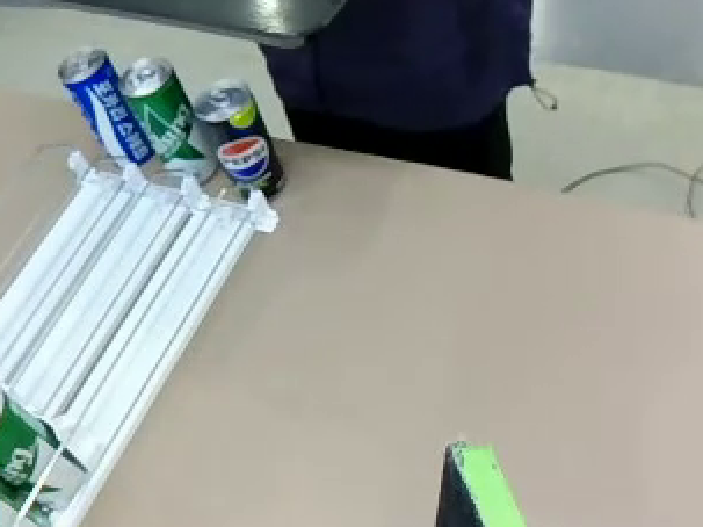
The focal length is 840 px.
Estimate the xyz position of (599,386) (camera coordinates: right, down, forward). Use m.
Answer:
(0.184, 0.091, 0.603)

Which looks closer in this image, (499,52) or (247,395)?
(247,395)

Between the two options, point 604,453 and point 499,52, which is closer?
point 604,453

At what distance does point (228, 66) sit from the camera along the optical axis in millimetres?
2294

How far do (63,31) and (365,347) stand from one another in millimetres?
2332

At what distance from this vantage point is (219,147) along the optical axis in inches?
28.32

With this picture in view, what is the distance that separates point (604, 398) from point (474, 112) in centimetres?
44.7

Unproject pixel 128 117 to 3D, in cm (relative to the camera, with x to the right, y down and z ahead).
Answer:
(-21.7, -14.3, 79.9)

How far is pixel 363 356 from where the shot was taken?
2.172 ft

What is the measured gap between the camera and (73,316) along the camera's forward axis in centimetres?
74.2

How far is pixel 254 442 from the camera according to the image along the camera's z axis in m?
0.64

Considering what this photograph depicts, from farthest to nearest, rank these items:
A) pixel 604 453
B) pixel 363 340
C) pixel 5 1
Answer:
pixel 5 1
pixel 363 340
pixel 604 453

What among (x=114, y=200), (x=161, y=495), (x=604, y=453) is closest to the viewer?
(x=604, y=453)

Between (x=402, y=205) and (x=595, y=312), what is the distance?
7.76 inches

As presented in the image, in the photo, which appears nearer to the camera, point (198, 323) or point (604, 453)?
point (604, 453)

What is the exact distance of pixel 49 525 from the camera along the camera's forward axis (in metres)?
0.62

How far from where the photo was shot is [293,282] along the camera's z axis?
717 millimetres

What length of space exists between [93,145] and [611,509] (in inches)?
25.29

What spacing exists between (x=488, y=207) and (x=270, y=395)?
0.24 m

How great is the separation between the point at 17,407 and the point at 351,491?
0.25 metres

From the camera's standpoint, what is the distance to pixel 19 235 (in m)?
0.83

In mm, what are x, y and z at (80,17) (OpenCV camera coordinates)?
(-898, -823, 2642)

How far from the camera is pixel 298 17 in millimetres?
651
